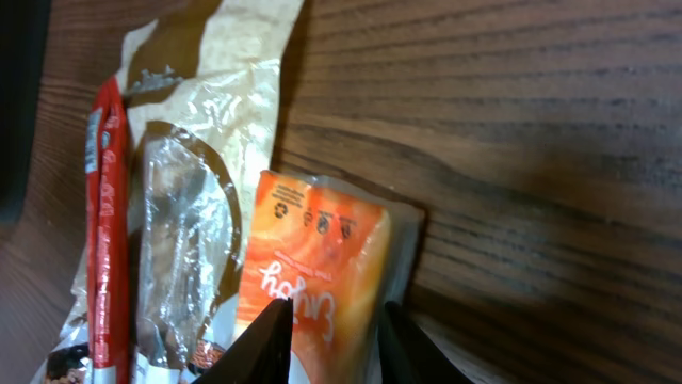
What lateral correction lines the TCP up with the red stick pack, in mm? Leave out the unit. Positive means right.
-105
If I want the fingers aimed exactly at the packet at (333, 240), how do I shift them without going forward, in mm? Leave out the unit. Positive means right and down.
(-1, -19)
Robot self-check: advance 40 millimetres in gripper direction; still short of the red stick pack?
yes
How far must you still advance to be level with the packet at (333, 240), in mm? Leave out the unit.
8
